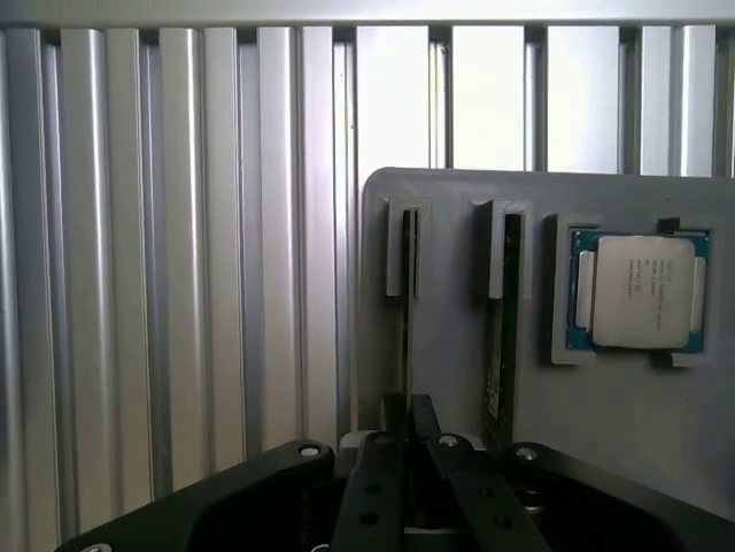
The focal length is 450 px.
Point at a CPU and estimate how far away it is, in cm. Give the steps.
Position in the image: (640, 291)
Edges: (570, 287), (704, 293)
Apparent span = sqrt((704 - 570)**2 + (293 - 287)**2) = 134 px
Actual span ~ 5.2 cm
Distance = focal length * actual span / apparent span = 450 * 5.2 / 134 = 17.5 cm
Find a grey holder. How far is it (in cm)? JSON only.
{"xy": [459, 196], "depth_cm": 18.1}
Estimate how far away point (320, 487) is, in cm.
9.9
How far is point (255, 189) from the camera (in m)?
0.19
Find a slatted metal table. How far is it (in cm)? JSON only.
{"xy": [173, 230], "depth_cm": 18.8}
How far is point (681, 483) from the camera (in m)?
0.19
